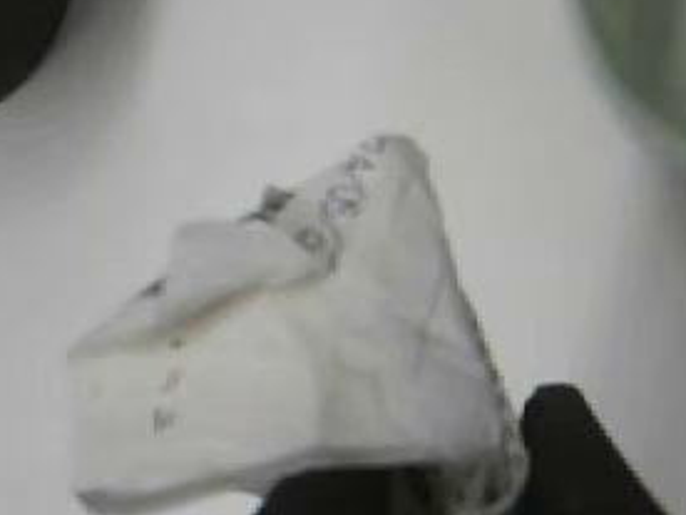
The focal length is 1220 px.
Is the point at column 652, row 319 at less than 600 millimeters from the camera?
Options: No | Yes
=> Yes
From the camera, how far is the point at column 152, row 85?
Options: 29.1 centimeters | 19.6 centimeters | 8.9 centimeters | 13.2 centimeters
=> 29.1 centimeters
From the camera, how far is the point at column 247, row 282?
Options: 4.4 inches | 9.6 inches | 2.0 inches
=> 4.4 inches
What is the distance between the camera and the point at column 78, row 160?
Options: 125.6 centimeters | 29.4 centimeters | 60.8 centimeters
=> 29.4 centimeters
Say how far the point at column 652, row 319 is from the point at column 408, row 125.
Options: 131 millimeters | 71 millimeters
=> 71 millimeters
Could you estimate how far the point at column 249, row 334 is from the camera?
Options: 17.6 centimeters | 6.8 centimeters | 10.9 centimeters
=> 10.9 centimeters
